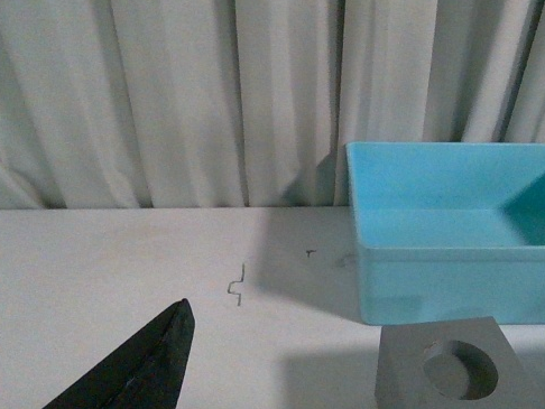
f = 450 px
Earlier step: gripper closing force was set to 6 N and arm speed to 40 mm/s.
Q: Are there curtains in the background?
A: Yes, pale curtains hang behind the table.
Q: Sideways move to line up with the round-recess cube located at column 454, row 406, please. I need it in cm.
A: Probably 7.2 cm to the right.
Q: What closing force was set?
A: 6 N
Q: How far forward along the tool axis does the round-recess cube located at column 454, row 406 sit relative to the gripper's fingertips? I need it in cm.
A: 10.2 cm in the pointing direction.
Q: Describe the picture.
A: A light blue open bin and a grey block with a round recess are on a white table in front of pale curtains, with a black pointed gripper finger at the lower left.
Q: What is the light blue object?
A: An open-topped bin
